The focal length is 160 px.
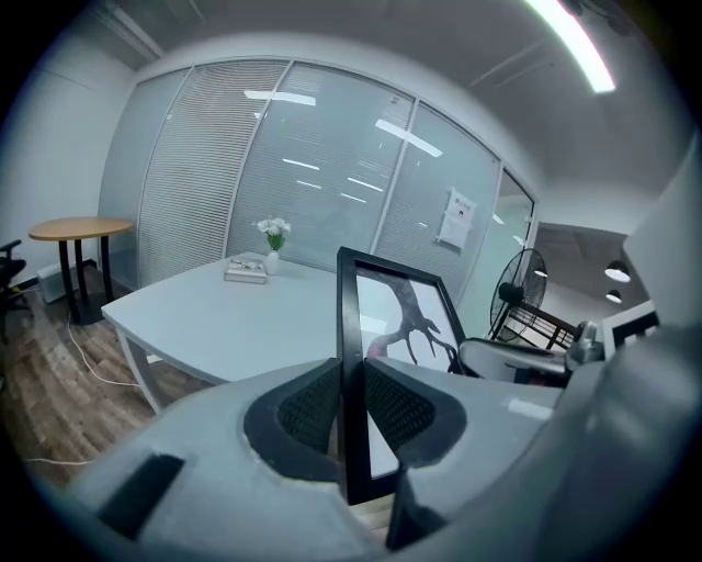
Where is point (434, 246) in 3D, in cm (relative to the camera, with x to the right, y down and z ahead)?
(72.6, -28.9, 135.2)

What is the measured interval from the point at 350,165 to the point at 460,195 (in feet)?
3.325

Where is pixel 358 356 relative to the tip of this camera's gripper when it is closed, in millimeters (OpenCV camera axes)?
(-4, 1, 1)

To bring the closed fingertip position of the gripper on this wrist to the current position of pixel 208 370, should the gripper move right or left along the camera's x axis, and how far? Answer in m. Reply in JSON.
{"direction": "left", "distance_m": 0.277}

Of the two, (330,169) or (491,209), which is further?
(491,209)

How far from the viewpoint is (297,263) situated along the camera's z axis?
46.33 inches

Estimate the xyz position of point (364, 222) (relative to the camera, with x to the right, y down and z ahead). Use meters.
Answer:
(0.093, -0.426, 1.195)

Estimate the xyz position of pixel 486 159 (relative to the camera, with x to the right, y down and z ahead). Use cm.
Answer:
(136.9, -122.2, 118.8)

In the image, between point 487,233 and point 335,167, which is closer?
point 335,167

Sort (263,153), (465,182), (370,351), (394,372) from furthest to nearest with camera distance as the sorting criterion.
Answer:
1. (465,182)
2. (263,153)
3. (370,351)
4. (394,372)

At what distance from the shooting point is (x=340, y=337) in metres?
0.116

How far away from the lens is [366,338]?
12.5cm

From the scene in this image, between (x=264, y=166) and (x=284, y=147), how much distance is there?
0.193 metres

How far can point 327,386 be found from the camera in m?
0.085

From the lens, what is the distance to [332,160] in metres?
1.030

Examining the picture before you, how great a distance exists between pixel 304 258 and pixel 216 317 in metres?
0.864

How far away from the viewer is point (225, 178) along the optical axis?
3.030ft

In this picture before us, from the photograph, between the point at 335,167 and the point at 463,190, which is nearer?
the point at 335,167

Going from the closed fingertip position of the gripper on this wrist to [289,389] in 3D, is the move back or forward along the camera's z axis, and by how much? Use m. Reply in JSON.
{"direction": "back", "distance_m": 0.047}

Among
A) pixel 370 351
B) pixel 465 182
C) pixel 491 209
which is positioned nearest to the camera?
pixel 370 351

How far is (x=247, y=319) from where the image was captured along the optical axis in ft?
1.356

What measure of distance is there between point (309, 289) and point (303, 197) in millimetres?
706

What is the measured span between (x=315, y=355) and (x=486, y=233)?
1.913 metres

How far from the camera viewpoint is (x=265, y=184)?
3.285 feet

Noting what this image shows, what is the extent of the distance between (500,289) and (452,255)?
533mm

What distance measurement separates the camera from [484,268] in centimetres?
151.8

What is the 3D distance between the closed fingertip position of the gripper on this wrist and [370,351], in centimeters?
1.3
